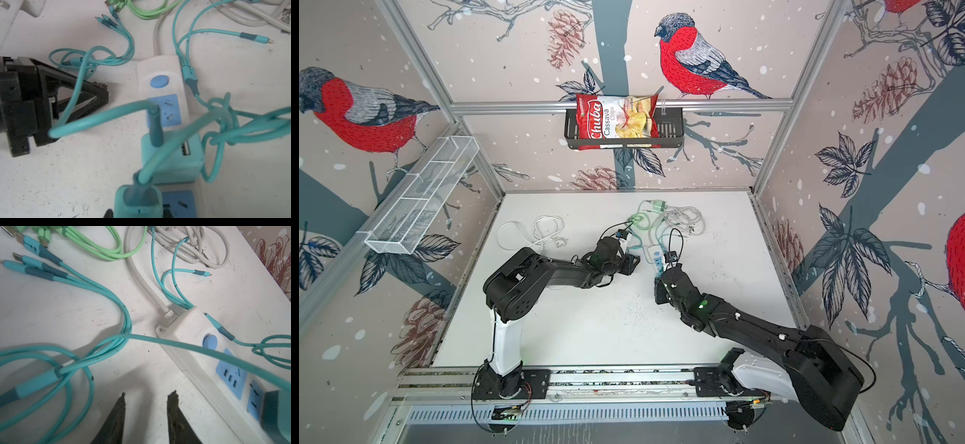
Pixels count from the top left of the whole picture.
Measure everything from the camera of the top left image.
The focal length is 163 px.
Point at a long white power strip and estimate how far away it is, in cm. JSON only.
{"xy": [157, 66], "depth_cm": 18.8}
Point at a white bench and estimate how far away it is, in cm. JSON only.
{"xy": [7, 207], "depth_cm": 19.4}
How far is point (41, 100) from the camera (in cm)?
13.6
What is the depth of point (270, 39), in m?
0.205
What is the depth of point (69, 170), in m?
0.195
